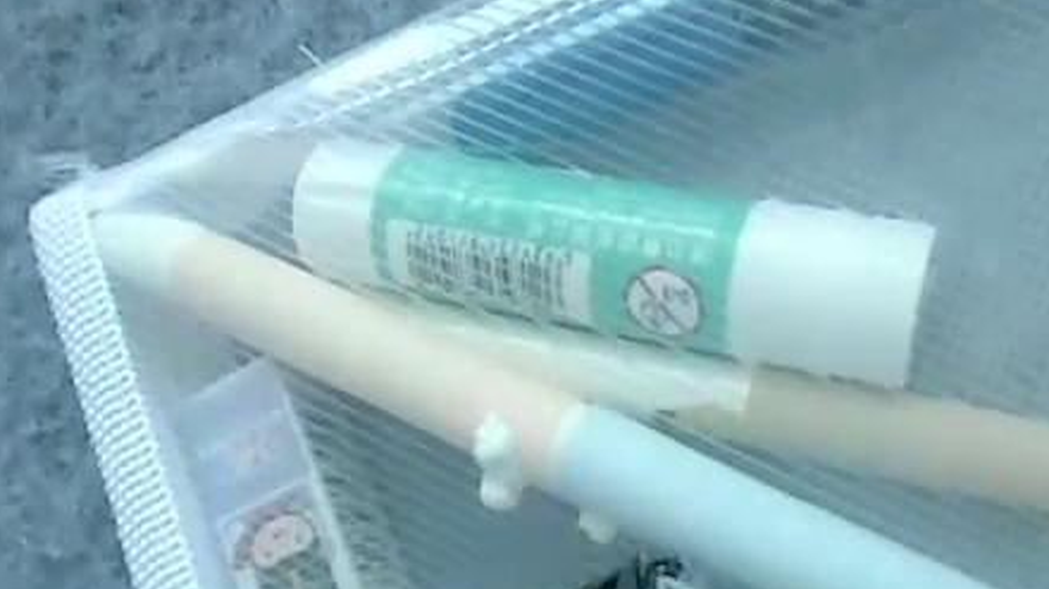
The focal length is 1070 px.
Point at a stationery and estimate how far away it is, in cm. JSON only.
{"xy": [606, 287], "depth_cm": 15.3}
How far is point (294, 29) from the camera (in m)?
0.172
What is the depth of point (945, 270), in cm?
14.7
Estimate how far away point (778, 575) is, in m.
0.143
